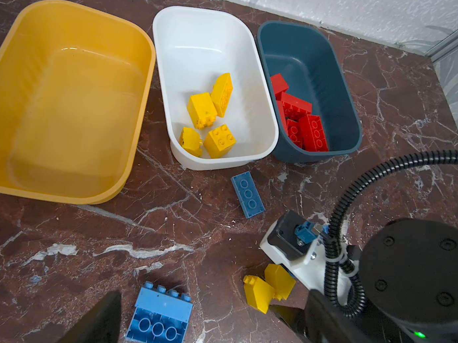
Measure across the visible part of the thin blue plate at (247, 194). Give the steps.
Physical size ≈ 6.5 cm
Edge pixels: (239, 174), (256, 215)
Apparent size = sqrt((256 - 239)^2 + (215 - 174)^2) = 44 px
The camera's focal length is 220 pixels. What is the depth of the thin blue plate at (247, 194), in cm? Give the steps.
Distance from the camera = focal length * physical size / apparent size = 220 * 6.5 / 44 = 32.5 cm
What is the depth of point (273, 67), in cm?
45.3
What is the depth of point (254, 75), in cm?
36.5
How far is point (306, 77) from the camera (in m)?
0.470
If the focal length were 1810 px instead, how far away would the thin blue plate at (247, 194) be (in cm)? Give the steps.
Distance from the camera = focal length * physical size / apparent size = 1810 * 6.5 / 44 = 267.4 cm
